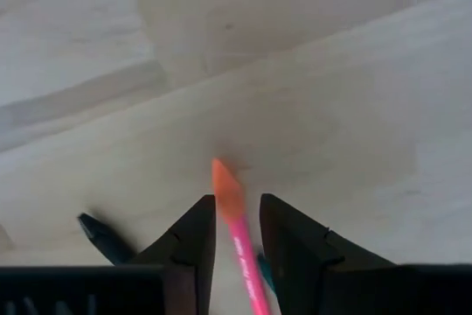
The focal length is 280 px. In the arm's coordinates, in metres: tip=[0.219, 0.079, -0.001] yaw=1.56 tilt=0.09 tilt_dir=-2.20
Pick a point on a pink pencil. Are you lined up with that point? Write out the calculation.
Pink pencil: at (229, 195)
Where the gripper would land: (235, 194)
Gap right in the picture ≈ -0.003 m
Gap up in the picture ≈ -0.001 m
Picture right, in the arm's axes = (cos(yaw), sin(yaw)) = (cos(1.56), sin(1.56)) = (0.011, 1.000)
Picture up, in the arm's axes = (-sin(yaw), cos(yaw)) = (-1.000, 0.011)
Move = gap right × picture right + gap up × picture up = -0.003 × (0.011, 1.000) + (-0.001) × (-1.000, 0.011) = (0.001, -0.003) m
Target = tip + move = (0.219, 0.079) + (0.001, -0.003) = (0.220, 0.076) m
Distance to move = √(0.001² + (-0.003)²) = 0.003 m
Lined up (within 0.02 m)? 0.003 < 0.02, so yes
